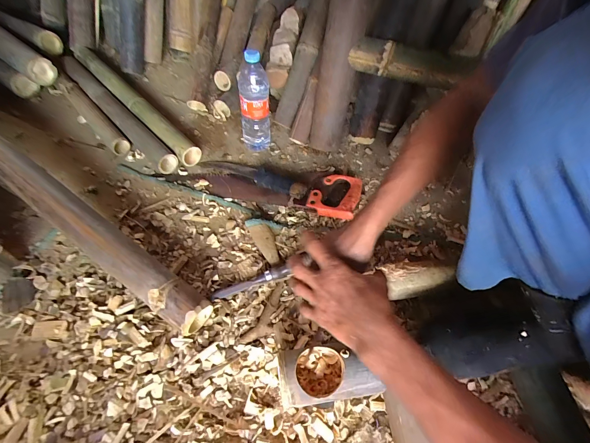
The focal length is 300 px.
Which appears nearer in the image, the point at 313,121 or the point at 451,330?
the point at 451,330

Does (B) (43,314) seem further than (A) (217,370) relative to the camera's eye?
Yes

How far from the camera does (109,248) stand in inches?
20.69

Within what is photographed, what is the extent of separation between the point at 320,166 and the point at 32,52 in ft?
2.784

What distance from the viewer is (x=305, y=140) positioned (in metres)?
0.776

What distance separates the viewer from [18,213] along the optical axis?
0.664 metres

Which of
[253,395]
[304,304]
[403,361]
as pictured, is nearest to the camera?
[403,361]

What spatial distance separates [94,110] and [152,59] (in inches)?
11.73

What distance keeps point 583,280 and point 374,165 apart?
546mm

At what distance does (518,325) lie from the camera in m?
0.406

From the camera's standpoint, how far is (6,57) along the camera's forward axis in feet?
2.757

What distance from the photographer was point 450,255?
1.978 ft

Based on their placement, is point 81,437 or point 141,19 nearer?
point 81,437

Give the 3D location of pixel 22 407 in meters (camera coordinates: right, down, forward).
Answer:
(-0.416, 0.283, 0.450)

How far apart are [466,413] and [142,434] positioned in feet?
1.448

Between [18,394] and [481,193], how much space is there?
0.687 m

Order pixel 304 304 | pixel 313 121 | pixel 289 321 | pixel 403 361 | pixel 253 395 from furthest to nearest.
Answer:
pixel 313 121, pixel 289 321, pixel 253 395, pixel 304 304, pixel 403 361

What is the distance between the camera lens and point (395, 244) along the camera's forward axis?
2.033ft

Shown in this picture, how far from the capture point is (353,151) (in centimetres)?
77.2

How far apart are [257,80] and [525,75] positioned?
577 millimetres

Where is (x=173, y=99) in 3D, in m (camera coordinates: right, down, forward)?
(-0.370, -0.371, 0.900)

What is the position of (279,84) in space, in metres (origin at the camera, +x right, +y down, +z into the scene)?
(-0.043, -0.379, 0.819)

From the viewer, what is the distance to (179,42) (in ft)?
3.314
